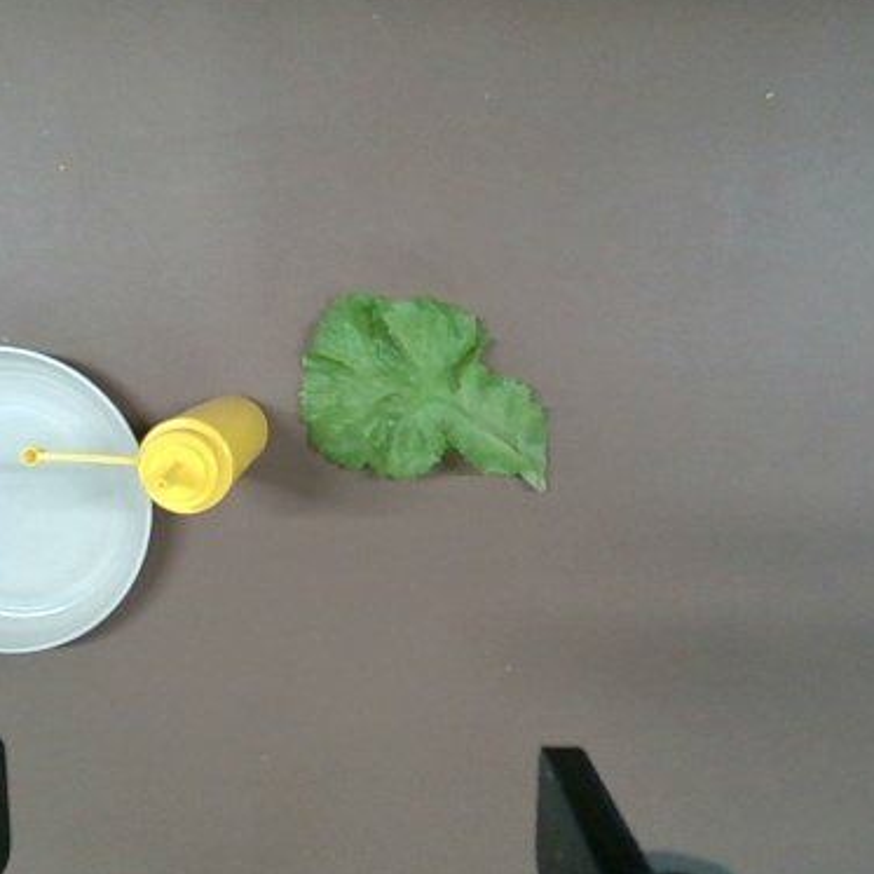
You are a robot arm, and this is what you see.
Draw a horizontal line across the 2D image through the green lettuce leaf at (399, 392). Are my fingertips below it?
yes
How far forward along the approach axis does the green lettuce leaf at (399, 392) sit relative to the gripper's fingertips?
40 centimetres
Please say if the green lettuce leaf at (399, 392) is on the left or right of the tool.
right
